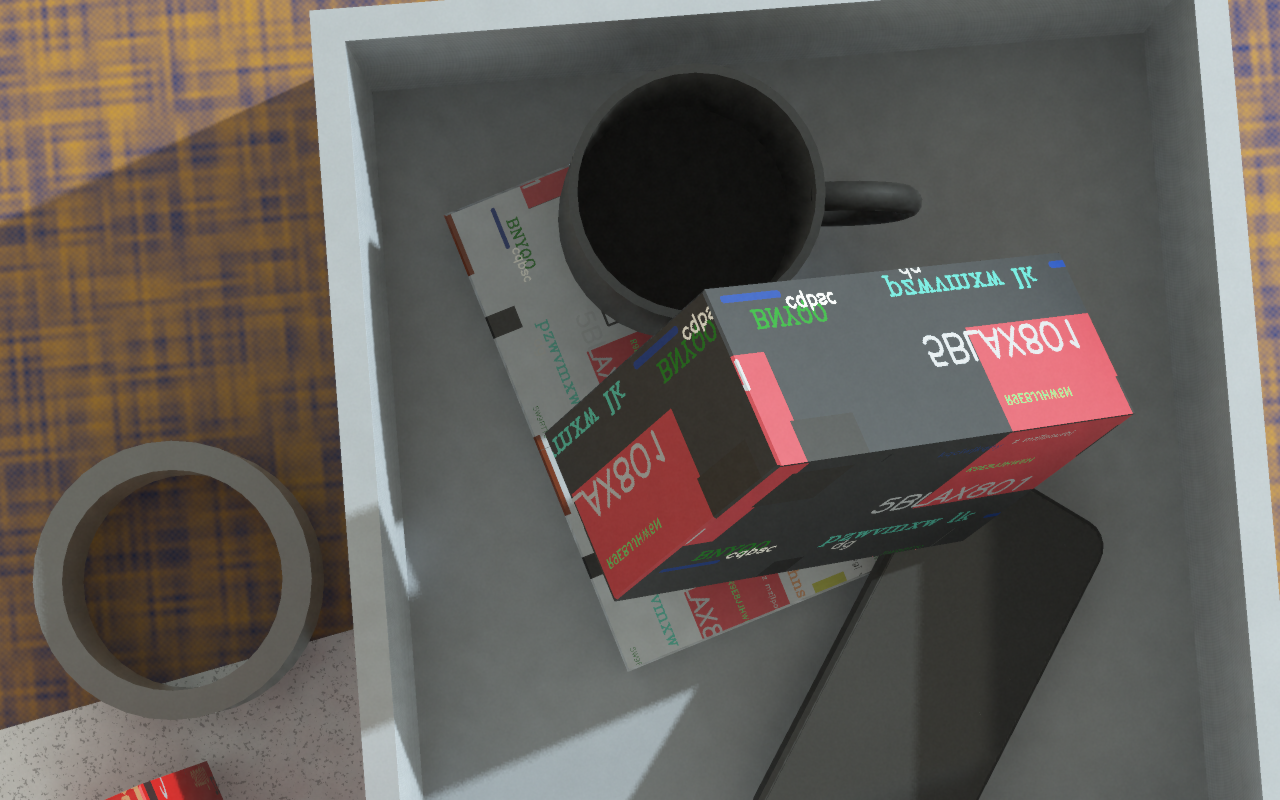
The depth of the mug @ [701, 193] is 1.25 meters.
From the viewpoint of this photo, the spot at [343, 461] is 1.17 meters away.
Relative to the camera, the spot at [898, 546] sits at a depth of 1.21 meters.
By my estimate, the box @ [834, 420] is 1.09 meters from the camera.
